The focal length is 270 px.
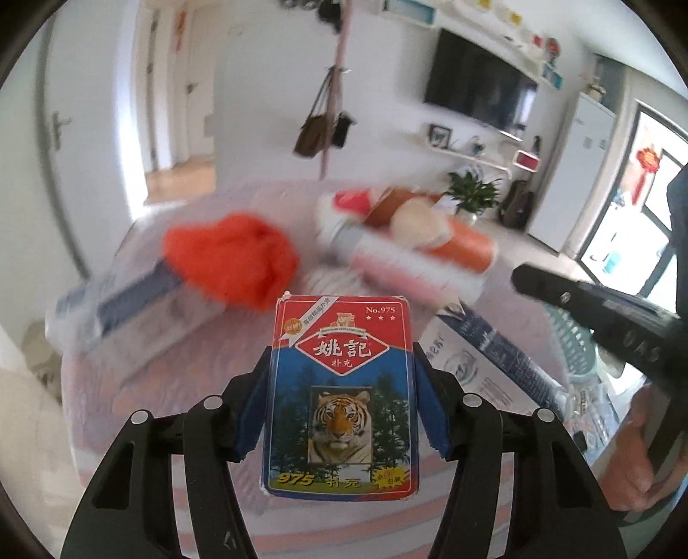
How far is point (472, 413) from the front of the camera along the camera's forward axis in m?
0.069

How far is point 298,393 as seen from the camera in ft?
0.313

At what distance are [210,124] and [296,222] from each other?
292.6 centimetres

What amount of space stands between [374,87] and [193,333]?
5.650 ft

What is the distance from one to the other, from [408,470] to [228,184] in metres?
1.842

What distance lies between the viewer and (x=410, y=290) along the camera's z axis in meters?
0.245

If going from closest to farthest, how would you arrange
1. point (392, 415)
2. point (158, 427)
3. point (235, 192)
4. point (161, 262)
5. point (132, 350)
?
1. point (158, 427)
2. point (392, 415)
3. point (132, 350)
4. point (161, 262)
5. point (235, 192)

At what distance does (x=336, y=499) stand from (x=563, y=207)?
9.404ft

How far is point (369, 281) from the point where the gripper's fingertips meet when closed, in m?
0.146

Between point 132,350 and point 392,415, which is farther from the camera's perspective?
point 132,350

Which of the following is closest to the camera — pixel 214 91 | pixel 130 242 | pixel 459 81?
pixel 130 242

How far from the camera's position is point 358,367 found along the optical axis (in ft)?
0.333

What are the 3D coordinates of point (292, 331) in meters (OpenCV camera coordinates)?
(-0.022, 0.020, 0.111)

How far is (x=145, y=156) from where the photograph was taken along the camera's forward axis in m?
2.010

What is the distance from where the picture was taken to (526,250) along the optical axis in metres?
1.959

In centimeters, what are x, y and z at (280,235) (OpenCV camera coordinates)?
(-6.0, -4.7, 24.4)

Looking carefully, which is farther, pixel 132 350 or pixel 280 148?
pixel 280 148

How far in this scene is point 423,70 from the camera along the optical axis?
49.14 inches

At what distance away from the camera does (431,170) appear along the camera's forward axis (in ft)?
5.966

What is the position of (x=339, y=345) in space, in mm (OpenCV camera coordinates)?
(-2, 25, 108)

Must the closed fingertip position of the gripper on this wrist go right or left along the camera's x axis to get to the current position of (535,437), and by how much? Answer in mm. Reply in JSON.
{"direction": "right", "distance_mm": 58}

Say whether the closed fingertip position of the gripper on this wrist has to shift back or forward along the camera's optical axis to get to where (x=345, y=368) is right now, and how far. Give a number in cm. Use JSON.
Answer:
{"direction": "back", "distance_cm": 2.9}

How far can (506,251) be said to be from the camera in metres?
1.856

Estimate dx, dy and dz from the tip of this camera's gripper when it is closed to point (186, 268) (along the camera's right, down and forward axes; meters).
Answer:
(-0.097, -0.045, 0.012)

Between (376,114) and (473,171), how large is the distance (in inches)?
38.01

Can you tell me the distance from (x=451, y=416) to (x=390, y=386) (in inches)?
1.17

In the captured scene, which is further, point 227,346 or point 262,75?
point 262,75
